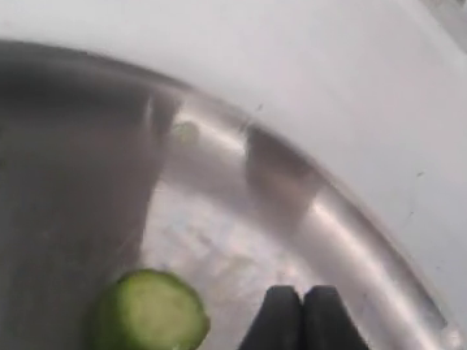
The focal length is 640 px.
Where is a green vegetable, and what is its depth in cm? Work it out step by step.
Pixel: (148, 322)
Edge pixels: (91, 347), (197, 294)
Span in the image = √((197 − 91)² + (347 − 294)²) = 119 px
True span ≈ 2.8 cm
Distance from the camera = focal length × true span ÷ span in the image = 640 × 2.8 ÷ 119 = 15.1 cm
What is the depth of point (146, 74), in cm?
19.3
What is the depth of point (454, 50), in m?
0.406
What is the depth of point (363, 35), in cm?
33.2
